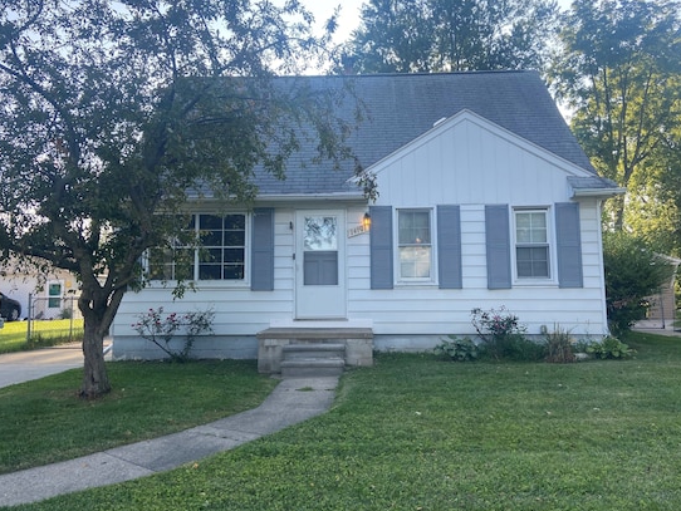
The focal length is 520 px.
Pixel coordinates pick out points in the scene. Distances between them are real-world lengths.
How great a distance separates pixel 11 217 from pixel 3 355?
665cm

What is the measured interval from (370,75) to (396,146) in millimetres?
3175

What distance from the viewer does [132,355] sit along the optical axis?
967cm

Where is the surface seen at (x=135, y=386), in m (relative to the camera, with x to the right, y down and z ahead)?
(-2.76, 1.75, 6.99)

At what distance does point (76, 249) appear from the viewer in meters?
5.92

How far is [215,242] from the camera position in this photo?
31.8ft

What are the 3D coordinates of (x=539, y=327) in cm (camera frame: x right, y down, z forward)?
(356, 128, 937)

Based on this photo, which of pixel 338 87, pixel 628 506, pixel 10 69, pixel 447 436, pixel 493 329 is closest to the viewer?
pixel 628 506

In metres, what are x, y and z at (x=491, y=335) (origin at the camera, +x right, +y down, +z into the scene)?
(2.68, 1.42, 9.26)

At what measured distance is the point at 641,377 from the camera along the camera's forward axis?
279 inches

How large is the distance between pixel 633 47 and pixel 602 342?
20101 mm

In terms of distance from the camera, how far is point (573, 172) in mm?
9443

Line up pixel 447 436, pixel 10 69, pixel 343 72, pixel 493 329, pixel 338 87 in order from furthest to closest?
pixel 338 87
pixel 493 329
pixel 343 72
pixel 10 69
pixel 447 436

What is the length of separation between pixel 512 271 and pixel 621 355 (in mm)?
2227

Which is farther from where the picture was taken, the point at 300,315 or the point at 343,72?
the point at 300,315

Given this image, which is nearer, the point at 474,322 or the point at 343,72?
the point at 343,72

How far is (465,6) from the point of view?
77.7 feet

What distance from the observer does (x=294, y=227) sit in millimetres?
9613

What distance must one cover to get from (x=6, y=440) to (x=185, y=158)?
3.22 metres

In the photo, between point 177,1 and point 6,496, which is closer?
point 6,496

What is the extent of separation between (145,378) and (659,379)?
706 centimetres

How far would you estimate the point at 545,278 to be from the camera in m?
9.47

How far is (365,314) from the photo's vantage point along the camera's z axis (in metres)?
9.47
